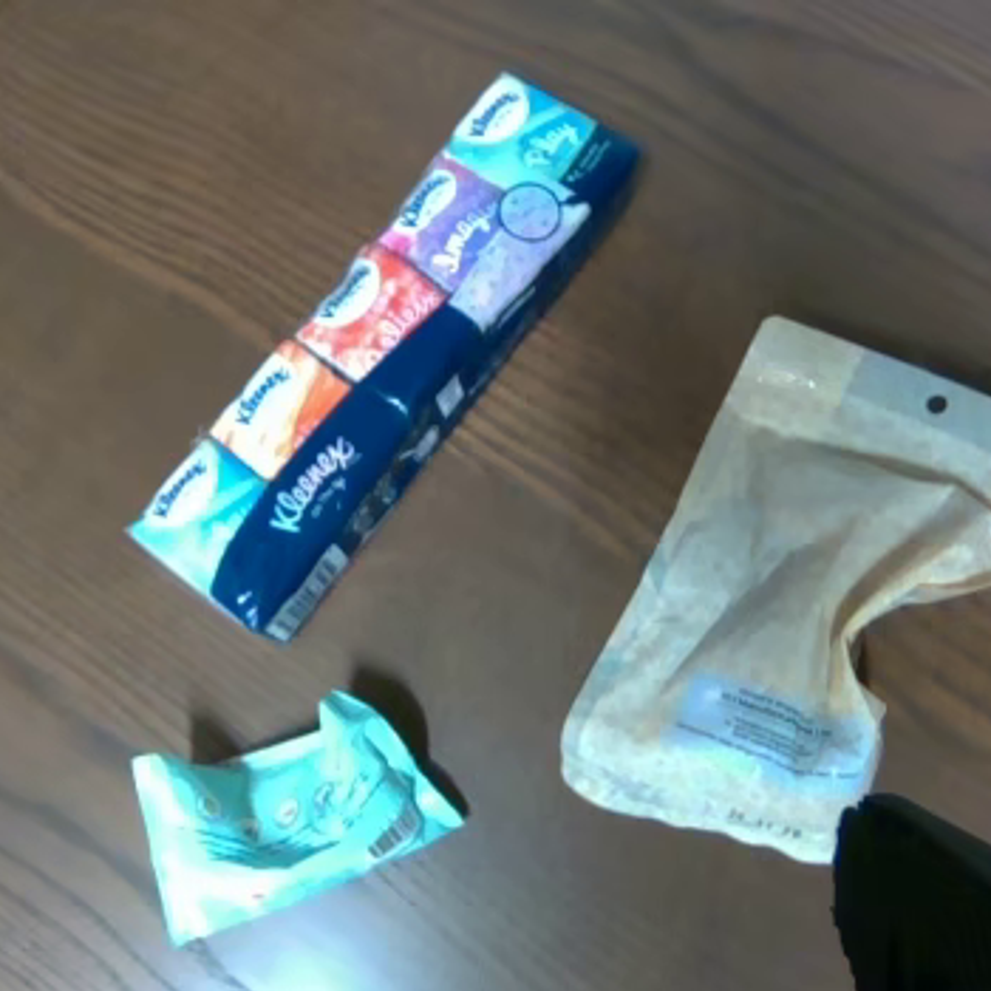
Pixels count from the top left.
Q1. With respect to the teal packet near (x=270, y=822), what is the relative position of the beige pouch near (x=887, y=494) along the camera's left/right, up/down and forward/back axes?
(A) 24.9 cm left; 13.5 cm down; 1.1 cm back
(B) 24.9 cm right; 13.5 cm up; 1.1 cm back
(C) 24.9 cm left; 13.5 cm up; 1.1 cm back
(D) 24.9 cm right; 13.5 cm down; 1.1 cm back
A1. B

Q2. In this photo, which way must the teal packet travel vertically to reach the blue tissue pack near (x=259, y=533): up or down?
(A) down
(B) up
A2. B

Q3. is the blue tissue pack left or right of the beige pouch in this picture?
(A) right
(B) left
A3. B

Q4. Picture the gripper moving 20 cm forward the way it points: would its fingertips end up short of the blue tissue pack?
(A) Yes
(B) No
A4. A

